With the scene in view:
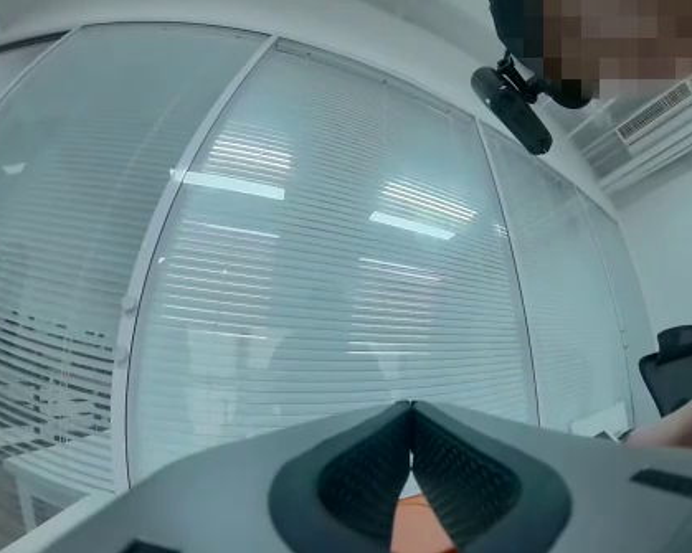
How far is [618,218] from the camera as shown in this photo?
1.663 m

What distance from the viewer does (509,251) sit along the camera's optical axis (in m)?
0.827

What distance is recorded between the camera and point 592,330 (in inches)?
33.36

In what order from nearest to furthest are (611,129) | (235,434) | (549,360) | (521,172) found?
(235,434)
(549,360)
(521,172)
(611,129)

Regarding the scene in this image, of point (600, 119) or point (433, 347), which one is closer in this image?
point (433, 347)

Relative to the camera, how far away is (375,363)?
565 mm

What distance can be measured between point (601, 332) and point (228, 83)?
201.7 cm

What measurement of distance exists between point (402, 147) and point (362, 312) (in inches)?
25.47

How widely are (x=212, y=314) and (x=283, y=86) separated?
81.5 centimetres

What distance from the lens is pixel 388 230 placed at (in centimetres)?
70.6

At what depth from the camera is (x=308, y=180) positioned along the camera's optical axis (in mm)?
690

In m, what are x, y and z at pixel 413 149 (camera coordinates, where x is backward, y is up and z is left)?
(-0.874, 0.494, -0.243)

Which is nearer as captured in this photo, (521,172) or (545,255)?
(545,255)

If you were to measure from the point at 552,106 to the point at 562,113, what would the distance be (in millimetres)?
166

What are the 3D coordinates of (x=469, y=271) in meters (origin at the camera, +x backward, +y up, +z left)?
(-0.737, 0.017, -0.397)

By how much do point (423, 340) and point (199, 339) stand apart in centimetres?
51.8

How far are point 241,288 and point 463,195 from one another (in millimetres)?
812

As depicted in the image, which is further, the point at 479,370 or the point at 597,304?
the point at 597,304

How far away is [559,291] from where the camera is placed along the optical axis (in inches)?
33.44

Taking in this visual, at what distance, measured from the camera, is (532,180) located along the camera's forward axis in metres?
1.118

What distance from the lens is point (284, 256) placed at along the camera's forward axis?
598 mm

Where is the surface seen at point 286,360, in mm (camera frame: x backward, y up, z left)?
(-521, -176, 129)

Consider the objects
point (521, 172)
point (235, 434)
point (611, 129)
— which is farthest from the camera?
point (611, 129)
